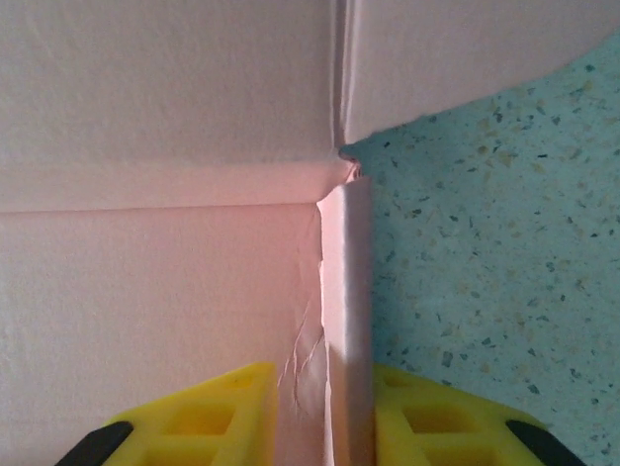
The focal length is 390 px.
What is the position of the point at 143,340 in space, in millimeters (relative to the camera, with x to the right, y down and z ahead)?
(-48, 31, 111)

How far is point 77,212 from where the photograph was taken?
0.360 ft

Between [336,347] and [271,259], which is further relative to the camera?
[271,259]

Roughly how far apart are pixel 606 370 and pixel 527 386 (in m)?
0.024

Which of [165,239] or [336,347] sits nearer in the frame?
[336,347]

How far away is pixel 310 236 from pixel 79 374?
79 mm

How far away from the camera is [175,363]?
0.112m

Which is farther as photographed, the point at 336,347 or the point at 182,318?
the point at 182,318

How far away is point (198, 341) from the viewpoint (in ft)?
0.363

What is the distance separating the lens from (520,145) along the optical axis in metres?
0.107

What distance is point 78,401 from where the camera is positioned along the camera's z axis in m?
0.114

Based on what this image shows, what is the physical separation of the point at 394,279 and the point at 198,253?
0.185 feet

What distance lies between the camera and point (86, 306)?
0.361 ft

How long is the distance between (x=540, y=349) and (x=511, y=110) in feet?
0.230

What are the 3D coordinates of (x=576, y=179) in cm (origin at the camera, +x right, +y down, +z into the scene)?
(7.5, -1.5, 10.8)

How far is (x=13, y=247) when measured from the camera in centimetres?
10.9

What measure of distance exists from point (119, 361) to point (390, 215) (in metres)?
0.089

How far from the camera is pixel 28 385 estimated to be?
113 millimetres

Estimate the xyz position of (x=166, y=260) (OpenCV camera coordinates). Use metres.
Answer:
(-0.041, 0.008, 0.109)

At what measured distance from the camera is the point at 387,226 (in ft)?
0.361

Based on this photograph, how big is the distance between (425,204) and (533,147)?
34 mm
